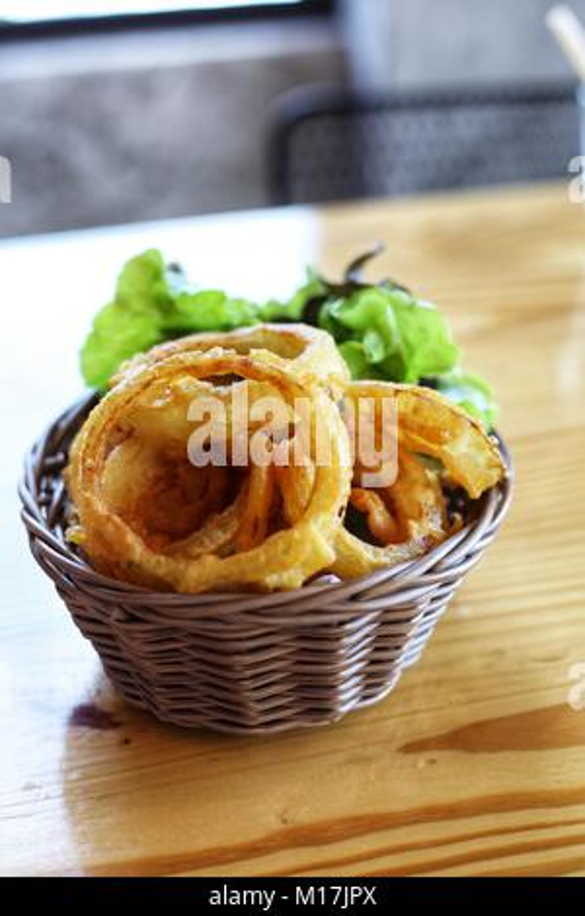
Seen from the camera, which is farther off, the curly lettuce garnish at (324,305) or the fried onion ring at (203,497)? curly lettuce garnish
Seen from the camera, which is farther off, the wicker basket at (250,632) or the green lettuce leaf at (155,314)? green lettuce leaf
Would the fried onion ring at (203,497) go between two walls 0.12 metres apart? yes
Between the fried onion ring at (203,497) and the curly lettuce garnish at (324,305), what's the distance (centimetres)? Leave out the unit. 15.5
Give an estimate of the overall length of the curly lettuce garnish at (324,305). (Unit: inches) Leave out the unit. 6.3
